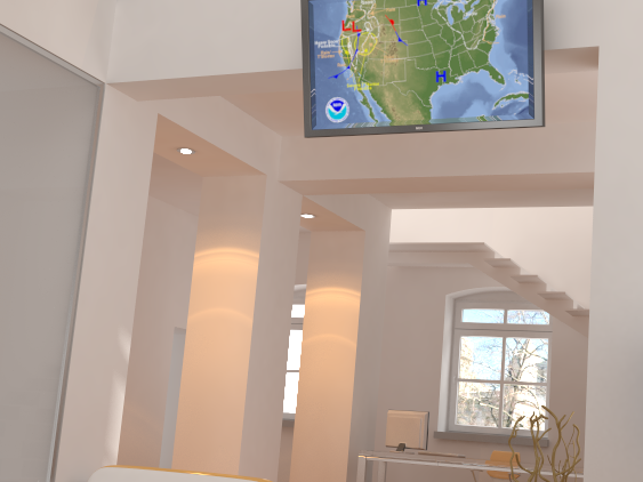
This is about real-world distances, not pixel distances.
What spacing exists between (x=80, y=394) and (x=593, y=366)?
3196 millimetres

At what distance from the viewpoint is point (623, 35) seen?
525 centimetres

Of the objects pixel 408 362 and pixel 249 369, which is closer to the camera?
pixel 249 369

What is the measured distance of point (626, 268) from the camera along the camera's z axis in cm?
500

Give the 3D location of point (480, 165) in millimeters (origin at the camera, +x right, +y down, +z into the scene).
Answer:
(1269, -606, 8050)

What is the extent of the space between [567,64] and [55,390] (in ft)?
11.7

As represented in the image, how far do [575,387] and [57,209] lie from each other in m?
6.96

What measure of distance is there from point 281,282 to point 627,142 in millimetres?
4285

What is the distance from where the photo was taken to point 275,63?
611cm

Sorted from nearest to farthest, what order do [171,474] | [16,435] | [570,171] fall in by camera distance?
[171,474]
[16,435]
[570,171]

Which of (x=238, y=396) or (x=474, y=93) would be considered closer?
(x=474, y=93)

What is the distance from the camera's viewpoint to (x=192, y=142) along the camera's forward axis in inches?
308

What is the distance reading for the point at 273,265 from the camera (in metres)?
8.72

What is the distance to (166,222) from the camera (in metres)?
12.0

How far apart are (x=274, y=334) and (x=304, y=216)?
5.62 feet

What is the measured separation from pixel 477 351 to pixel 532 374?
83cm

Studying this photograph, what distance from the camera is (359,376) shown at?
34.2ft

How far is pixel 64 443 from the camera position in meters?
6.24

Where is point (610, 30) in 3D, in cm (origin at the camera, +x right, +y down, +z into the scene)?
(152, -111, 529)

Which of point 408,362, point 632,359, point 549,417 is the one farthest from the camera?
point 408,362

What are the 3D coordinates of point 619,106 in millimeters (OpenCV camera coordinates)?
(1540, -693, 5181)

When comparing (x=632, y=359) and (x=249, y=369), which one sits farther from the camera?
(x=249, y=369)

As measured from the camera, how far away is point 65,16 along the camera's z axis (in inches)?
247
